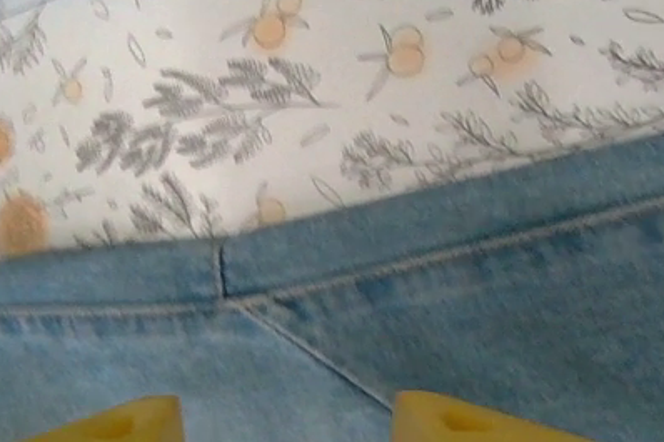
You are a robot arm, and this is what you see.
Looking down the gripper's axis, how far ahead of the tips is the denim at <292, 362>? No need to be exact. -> Still 0.10m.
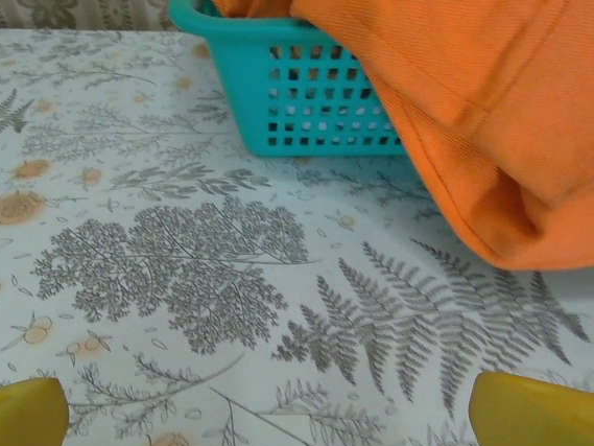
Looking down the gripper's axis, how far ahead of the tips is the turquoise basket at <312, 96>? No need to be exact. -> Still 0.18m.
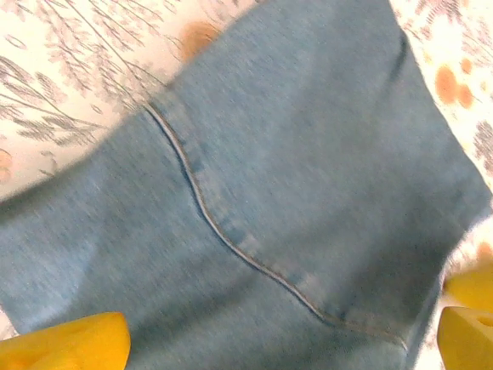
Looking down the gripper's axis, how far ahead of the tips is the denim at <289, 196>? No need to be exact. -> Still 0.13m.
